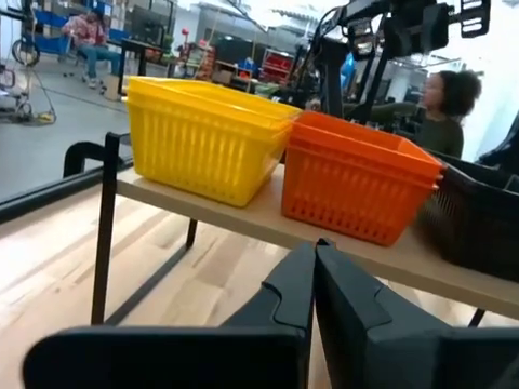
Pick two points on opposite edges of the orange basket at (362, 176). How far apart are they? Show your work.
True size ≈ 10.2 cm
Edge pixels: (286, 160), (424, 201)
Size in the image = sqrt((424 - 286)^2 + (201 - 160)^2) = 144 px
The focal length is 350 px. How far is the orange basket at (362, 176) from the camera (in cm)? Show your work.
Distance = focal length * true size / size in the image = 350 * 10.2 / 144 = 24.8 cm
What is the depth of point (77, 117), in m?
4.189
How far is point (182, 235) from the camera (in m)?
0.514
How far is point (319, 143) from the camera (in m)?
0.244
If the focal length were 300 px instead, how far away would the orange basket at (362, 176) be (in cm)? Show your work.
Distance = focal length * true size / size in the image = 300 * 10.2 / 144 = 21.2 cm
